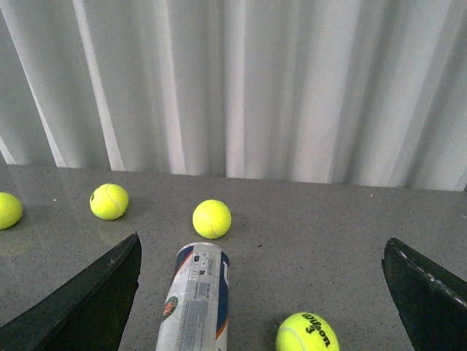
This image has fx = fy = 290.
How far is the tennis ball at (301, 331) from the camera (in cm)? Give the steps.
True size ≈ 6.0 cm
Endpoints: (278, 331), (333, 331)
Apparent size = 333 - 278 = 55 px
Depth = focal length * true size / apparent size = 290 * 6.0 / 55 = 31.6 cm
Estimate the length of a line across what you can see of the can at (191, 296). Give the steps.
True size ≈ 7.3 cm
Endpoints: (167, 296), (227, 298)
Apparent size = sqrt((227 - 167)^2 + (298 - 296)^2) = 60 px
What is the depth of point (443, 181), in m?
0.68
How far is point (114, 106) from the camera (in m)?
0.65
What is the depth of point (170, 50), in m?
0.57
